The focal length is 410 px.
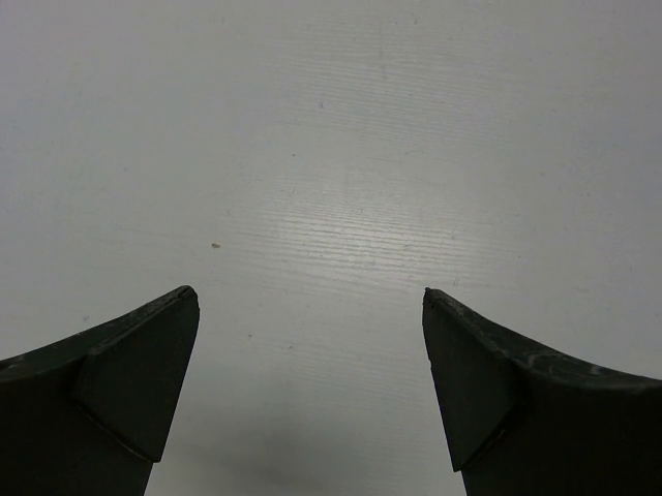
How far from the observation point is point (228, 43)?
1.205ft

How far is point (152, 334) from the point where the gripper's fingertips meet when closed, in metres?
0.06

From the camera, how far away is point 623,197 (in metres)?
0.34

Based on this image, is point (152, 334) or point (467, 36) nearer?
point (152, 334)

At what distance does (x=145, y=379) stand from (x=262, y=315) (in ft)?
0.73

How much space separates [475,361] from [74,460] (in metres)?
0.09

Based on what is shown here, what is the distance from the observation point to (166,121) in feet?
1.17

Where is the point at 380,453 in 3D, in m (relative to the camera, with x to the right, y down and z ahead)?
(0.043, 0.154, 0.308)

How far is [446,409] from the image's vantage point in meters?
0.12

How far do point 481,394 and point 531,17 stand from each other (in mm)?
401

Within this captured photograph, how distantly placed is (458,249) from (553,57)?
0.20 metres

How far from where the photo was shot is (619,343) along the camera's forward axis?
1.045 ft

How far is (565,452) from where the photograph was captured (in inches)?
2.49

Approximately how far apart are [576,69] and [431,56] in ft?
0.42

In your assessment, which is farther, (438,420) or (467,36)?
(467,36)

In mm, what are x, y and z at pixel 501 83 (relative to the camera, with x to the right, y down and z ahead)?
(158, -150, 357)

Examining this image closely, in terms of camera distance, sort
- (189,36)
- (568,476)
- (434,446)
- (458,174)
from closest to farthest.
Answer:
1. (568,476)
2. (434,446)
3. (458,174)
4. (189,36)

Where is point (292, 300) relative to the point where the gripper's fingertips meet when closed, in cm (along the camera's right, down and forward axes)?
(-2.0, 2.2, 17.9)

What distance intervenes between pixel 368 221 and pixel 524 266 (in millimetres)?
133

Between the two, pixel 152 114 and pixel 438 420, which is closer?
pixel 438 420

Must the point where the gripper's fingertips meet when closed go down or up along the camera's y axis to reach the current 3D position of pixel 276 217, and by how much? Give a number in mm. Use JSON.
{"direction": "up", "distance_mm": 46}

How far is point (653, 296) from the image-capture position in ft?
1.06

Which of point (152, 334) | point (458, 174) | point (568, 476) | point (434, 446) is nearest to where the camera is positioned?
point (568, 476)

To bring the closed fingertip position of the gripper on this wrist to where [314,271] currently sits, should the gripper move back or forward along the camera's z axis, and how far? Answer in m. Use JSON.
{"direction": "forward", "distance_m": 0.183}

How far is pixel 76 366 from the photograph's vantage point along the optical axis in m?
0.08

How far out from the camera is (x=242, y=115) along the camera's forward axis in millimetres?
356

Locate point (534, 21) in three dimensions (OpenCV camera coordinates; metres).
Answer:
(0.193, -0.211, 0.367)
